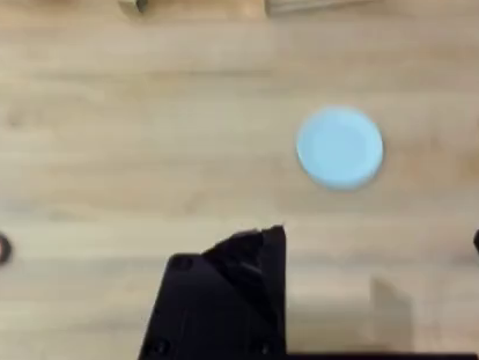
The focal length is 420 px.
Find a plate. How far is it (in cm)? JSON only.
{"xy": [340, 146], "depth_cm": 57.2}
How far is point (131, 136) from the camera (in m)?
0.584
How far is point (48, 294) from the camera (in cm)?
52.5
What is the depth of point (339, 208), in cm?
55.2
